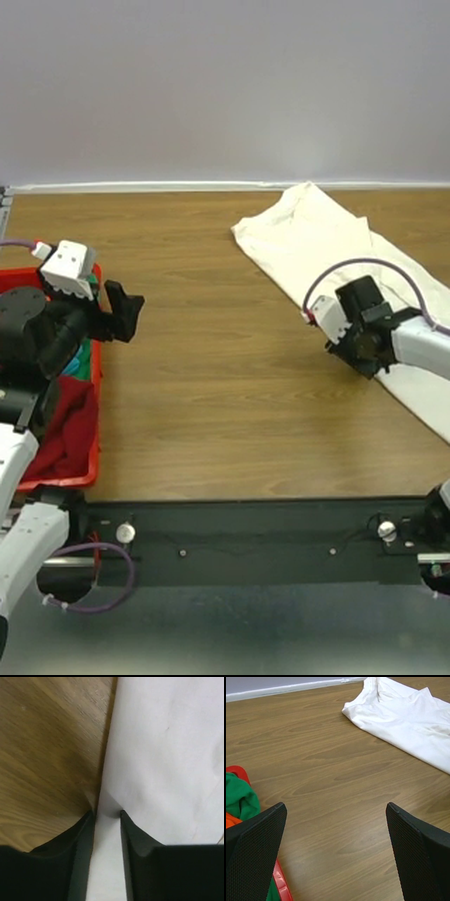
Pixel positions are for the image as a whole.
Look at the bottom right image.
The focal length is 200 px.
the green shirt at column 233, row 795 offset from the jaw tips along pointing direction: 8.1 centimeters.
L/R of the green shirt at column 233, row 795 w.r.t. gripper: Left.
